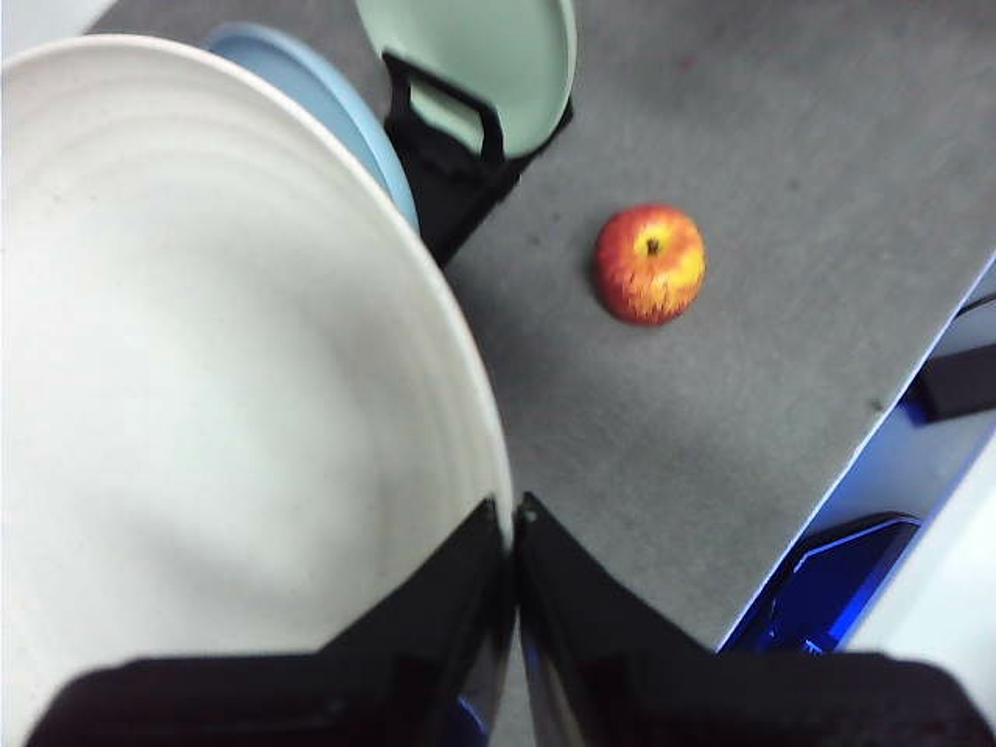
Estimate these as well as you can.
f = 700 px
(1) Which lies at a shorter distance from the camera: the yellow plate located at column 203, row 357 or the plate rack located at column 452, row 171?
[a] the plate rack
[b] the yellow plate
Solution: b
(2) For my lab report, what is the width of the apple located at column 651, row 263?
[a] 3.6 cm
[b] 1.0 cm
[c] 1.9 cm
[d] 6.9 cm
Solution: d
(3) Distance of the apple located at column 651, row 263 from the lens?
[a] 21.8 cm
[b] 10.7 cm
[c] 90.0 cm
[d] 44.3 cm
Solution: d
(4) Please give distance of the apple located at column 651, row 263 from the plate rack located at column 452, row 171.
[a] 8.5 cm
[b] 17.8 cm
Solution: b
